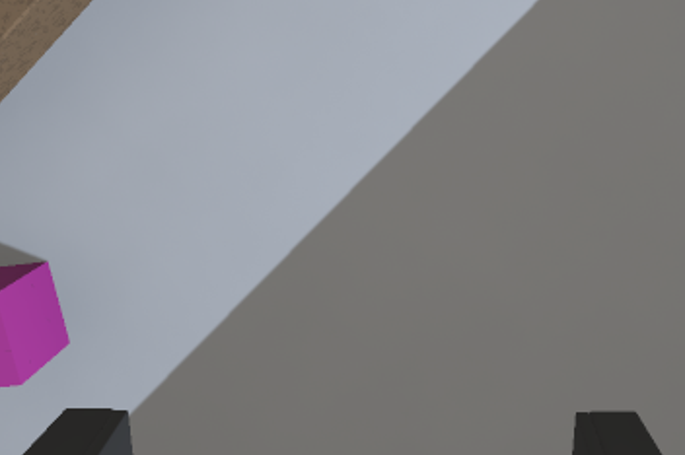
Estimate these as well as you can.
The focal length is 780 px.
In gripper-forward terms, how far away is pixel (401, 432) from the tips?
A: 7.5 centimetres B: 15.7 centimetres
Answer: B
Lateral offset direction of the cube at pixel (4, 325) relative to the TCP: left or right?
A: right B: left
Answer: B
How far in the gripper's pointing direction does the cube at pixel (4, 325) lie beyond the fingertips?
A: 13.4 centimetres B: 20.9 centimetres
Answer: A
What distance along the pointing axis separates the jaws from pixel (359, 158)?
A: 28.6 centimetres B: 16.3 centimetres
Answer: B
